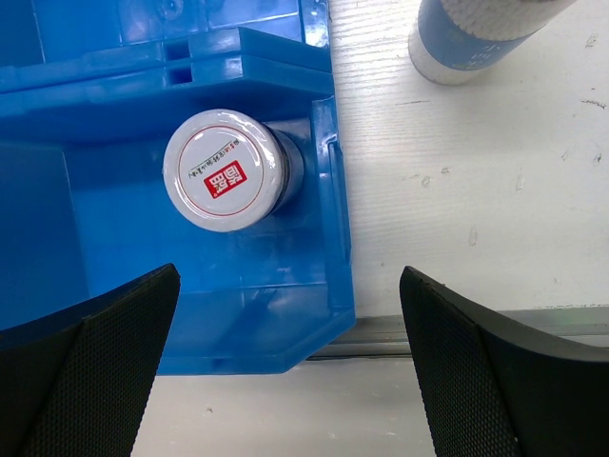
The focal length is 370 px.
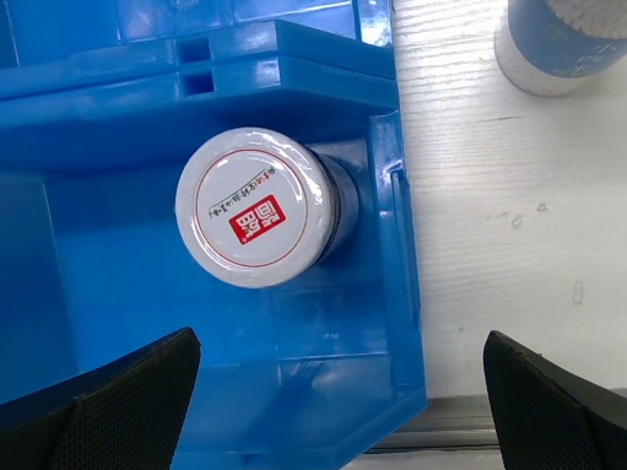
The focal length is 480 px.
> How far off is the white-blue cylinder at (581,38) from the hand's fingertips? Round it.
14 centimeters
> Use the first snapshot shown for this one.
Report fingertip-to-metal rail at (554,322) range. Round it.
23 centimeters
